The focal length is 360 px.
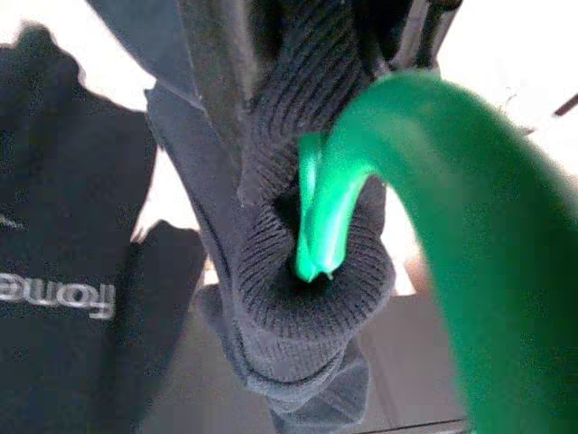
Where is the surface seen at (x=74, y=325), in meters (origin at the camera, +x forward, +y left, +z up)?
(0.353, 0.213, -0.098)

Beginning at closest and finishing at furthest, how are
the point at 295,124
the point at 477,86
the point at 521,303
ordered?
the point at 521,303 < the point at 295,124 < the point at 477,86

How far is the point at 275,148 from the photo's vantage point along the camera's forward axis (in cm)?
6.2

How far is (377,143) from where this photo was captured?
0.164ft

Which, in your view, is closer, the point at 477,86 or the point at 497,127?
the point at 497,127

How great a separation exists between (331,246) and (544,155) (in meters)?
0.035

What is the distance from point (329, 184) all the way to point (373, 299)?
31 mm

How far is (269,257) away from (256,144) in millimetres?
25

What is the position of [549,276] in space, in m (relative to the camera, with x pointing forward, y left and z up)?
(0.038, -0.027, -0.005)

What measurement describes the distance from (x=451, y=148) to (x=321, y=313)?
48mm

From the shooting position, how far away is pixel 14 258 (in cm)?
35.2

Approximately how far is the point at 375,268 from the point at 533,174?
0.042 meters

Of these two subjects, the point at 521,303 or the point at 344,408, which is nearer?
the point at 521,303

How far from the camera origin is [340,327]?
77 millimetres

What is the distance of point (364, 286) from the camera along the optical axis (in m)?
0.078

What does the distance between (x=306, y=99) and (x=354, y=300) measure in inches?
1.71

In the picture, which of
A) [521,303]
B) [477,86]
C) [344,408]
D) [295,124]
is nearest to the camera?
[521,303]

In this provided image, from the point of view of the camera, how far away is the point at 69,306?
1.185ft

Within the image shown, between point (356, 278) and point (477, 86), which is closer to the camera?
point (356, 278)

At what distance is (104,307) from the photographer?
38.8 centimetres

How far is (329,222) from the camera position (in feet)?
0.210

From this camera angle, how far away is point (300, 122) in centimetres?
5.8

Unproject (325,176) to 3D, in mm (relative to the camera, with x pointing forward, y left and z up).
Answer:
(61, -6, 8)
